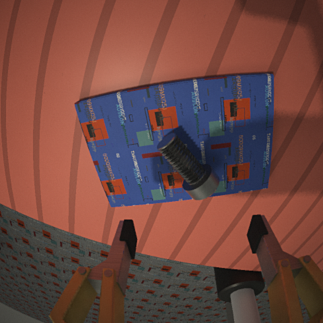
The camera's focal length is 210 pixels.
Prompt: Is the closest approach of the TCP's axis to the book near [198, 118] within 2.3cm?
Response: no

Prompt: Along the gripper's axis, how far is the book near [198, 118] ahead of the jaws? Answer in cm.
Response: 7.4

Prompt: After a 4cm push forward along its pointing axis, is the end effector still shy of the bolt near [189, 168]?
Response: yes

